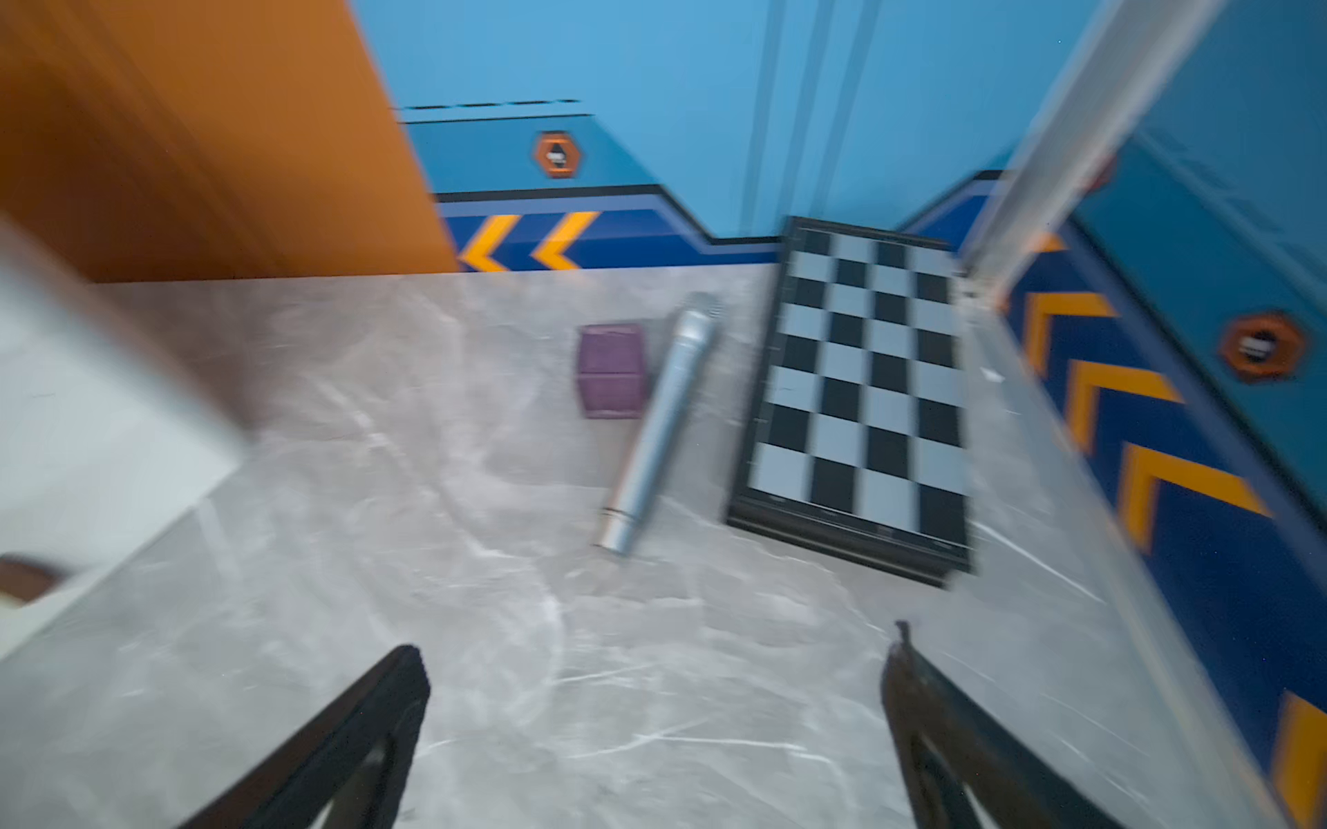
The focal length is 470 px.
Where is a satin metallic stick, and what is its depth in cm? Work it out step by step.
Pixel: (659, 424)
Edge pixels: (611, 552), (708, 295)
Apparent size = √((708 - 611)² + (552 - 295)²) = 275 px
Actual size ≈ 22.8 cm
Depth = focal length × actual size / apparent size = 470 × 22.8 / 275 = 39.0 cm
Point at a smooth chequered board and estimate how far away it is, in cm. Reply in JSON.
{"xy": [861, 387], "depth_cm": 37.0}
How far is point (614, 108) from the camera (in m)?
0.42
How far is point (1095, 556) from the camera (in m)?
0.33
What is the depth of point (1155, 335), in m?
0.35
